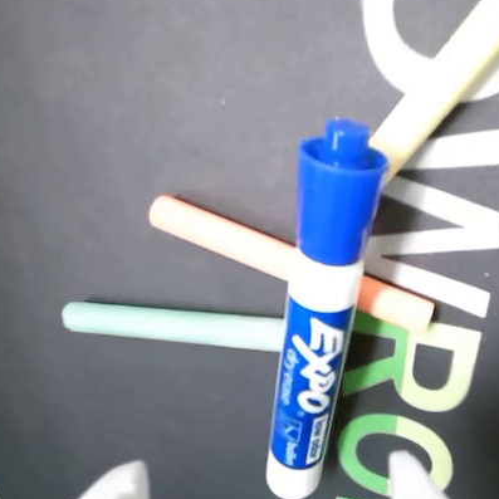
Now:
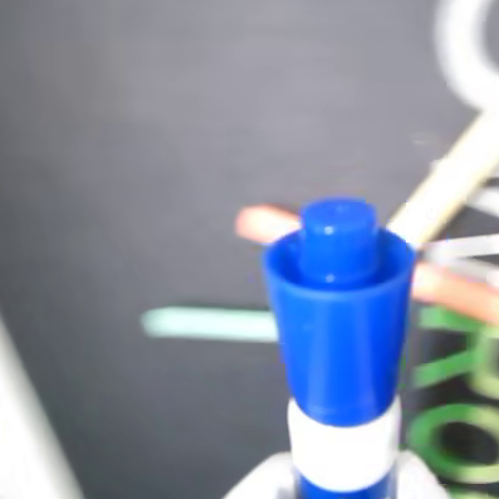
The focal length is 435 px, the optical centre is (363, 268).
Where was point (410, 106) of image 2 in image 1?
[319, 92]
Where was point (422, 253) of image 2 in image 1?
hidden
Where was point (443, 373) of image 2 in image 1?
[367, 381]
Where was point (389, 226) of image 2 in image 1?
hidden
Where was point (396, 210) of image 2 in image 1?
hidden
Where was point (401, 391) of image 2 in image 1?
hidden
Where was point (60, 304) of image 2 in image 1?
out of view
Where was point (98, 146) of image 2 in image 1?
[7, 126]
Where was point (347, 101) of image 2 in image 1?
[255, 84]
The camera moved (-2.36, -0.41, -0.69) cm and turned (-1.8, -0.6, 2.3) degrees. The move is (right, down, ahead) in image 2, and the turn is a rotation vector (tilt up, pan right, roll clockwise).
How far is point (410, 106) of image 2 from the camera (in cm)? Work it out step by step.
In image 1: (319, 92)
Lens distortion: small
Without the rotation = (319, 92) rotated by (1.8, 0.6, -2.3) degrees = (316, 78)
Shift in x = 316 - 410 = -94 px
Pixels from centre = 316 - 363 = -47 px
Depth = (focal length * move right - pixels from centre * move ahead) / shift = (435 * (-2.36) - (-47) * (-0.69)) / (-94) = (-1026.6 - 32.43) / (-94) = -1059.03 / (-94) = 11.3 cm
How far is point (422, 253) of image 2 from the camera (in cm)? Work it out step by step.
In image 1: hidden, so can't triangulate
Depth: about 13.3 cm
